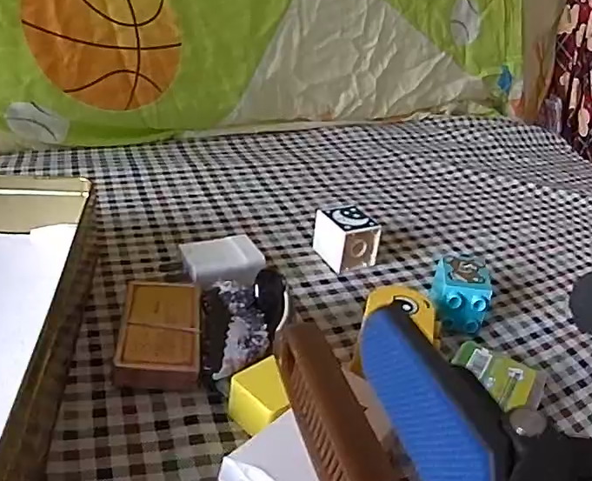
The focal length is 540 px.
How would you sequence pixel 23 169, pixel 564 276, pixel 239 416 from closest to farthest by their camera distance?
1. pixel 239 416
2. pixel 564 276
3. pixel 23 169

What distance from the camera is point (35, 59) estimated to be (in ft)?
1.352

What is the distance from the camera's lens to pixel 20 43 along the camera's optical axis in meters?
0.399

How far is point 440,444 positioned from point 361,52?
1.860 ft

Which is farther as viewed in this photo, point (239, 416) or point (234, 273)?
point (234, 273)

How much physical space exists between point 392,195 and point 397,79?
0.727 ft

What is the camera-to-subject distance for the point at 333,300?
335 millimetres

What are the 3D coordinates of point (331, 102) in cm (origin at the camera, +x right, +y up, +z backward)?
(4.5, 15.8, -60.9)

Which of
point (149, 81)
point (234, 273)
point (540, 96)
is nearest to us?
point (234, 273)

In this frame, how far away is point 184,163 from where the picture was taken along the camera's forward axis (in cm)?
49.7

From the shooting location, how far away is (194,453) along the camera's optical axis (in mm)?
217

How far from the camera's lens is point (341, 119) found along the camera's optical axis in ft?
2.058

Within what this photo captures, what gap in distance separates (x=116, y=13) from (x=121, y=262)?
0.804 ft

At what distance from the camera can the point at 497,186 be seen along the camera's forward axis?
53.0cm

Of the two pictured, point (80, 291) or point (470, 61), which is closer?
point (80, 291)

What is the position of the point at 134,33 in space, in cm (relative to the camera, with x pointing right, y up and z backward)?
(-14.6, 19.3, -45.0)

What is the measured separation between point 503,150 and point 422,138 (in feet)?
0.357

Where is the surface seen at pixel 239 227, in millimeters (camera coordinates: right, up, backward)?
(-43, 10, -407)

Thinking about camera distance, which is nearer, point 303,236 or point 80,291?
point 80,291

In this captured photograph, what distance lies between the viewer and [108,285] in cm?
31.6

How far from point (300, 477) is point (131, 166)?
0.369m

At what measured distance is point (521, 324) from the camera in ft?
1.070

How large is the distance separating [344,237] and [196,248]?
97mm
